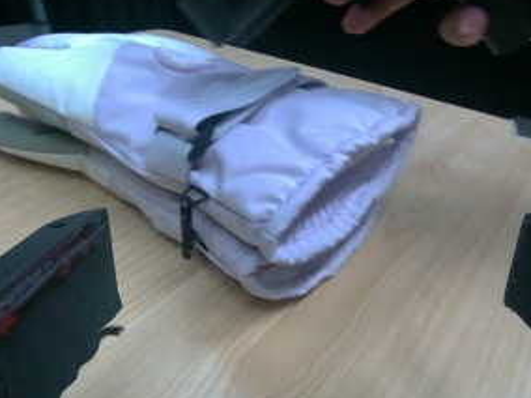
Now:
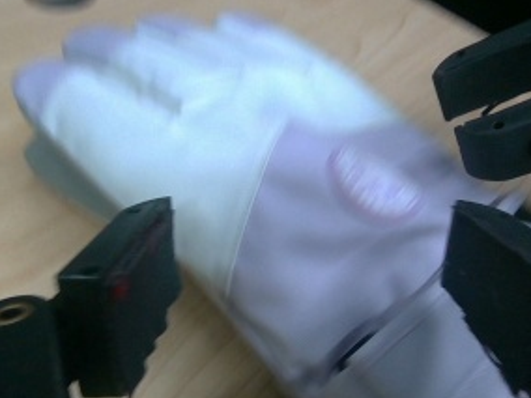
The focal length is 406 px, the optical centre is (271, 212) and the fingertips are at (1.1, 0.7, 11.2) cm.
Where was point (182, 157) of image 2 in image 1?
[63, 64]
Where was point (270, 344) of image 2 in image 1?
[118, 146]
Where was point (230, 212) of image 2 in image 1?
[92, 79]
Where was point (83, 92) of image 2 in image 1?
[8, 51]
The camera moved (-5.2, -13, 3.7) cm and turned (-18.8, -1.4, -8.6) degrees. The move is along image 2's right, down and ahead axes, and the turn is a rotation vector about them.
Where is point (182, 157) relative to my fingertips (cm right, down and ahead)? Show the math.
Same point in image 1: (63, 64)
Lens distortion: small
Without the rotation = (63, 64) rotated by (18.8, 1.4, 8.6) degrees = (72, -149)
Disparity in y = -149 - 157 = -306 px
Pixels from centre = -149 - 212 = -361 px
Depth = (focal length · move down - pixels from centre · move ahead) / disparity = (406 · (-13) - (-361) · 3.7) / (-306) = (-5278 - (-1335.7)) / (-306) = -3942.3 / (-306) = 12.9 cm
Right of the camera = (x - centre x) · depth / focal length = (182 - 271) · 12.9 / 406 = -2.8 cm
Down from the camera = (y - centre y) · depth / focal length = (157 - 212) · 12.9 / 406 = -1.7 cm
From the fingertips = (right, down, depth) - fingertips = (-2.8, -1.7, 12.9) - (1.1, 0.7, 11.2) = (-3.9, -2.4, 1.7) cm
Between the fingers? no
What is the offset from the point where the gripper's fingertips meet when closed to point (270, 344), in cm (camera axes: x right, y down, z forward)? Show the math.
Same point in image 1: (118, 146)
Lens distortion: small
Without the rotation = (118, 146) rotated by (18.8, 1.4, 8.6) degrees = (134, -28)
Disparity in y = -28 - 344 = -372 px
Pixels from centre = -28 - 212 = -240 px
Depth = (focal length · move down - pixels from centre · move ahead) / disparity = (406 · (-13) - (-240) · 3.7) / (-372) = (-5278 - (-888)) / (-372) = -4390 / (-372) = 11.8 cm
Right of the camera = (x - centre x) · depth / focal length = (270 - 271) · 11.8 / 406 = 0.0 cm
Down from the camera = (y - centre y) · depth / focal length = (344 - 212) · 11.8 / 406 = 3.8 cm
From the fingertips = (right, down, depth) - fingertips = (0.0, 3.8, 11.8) - (1.1, 0.7, 11.2) = (-1.1, 3.1, 0.6) cm
Between the fingers? no
